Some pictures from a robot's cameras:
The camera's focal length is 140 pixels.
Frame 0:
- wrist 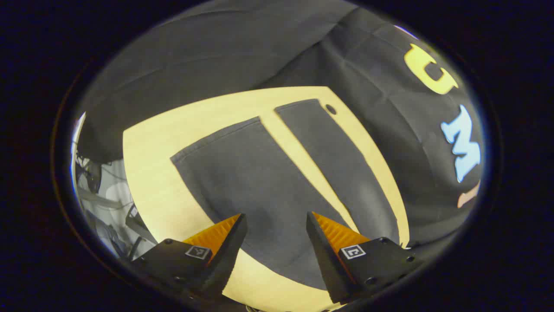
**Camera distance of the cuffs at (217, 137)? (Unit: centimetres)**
25.7

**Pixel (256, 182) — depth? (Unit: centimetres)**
24.2

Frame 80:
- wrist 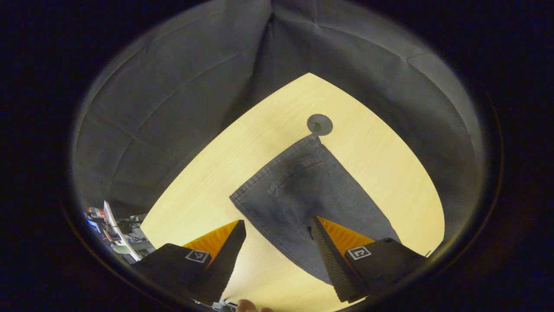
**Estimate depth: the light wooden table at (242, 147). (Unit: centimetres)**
28.8

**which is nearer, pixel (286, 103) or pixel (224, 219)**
pixel (224, 219)

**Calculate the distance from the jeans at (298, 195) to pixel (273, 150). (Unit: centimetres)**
11.5

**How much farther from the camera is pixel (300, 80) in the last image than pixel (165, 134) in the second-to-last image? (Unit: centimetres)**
10.9

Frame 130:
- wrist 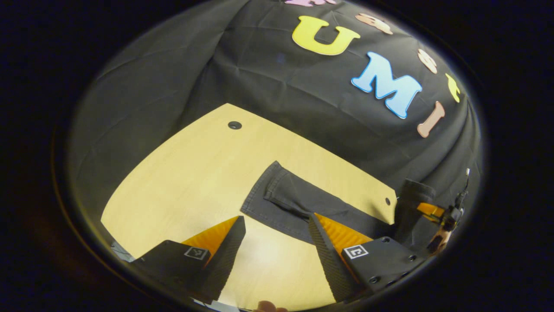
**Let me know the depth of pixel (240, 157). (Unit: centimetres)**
41.7

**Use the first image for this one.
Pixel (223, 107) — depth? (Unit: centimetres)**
30.2

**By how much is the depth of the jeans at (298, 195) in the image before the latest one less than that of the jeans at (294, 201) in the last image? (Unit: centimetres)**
8.6

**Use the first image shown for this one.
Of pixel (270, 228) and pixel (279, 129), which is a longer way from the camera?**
pixel (279, 129)

